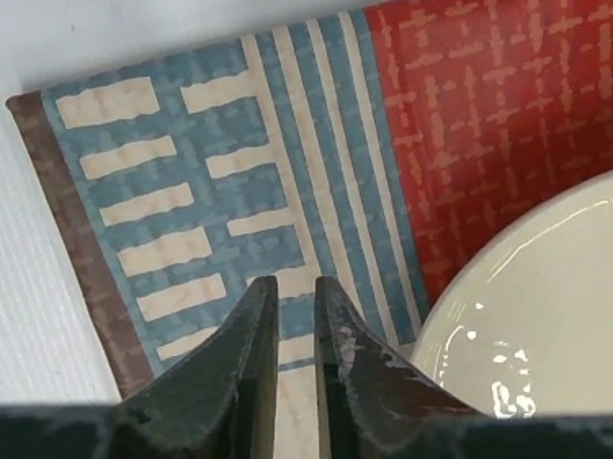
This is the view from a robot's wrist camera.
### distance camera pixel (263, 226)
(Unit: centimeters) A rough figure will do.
23

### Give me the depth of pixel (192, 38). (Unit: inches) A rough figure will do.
8

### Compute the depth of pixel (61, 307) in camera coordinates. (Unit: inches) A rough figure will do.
10

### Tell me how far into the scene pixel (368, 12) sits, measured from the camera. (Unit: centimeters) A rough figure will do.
21

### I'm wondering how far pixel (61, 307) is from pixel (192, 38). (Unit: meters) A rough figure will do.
0.11

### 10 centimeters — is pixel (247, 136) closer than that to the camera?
nope

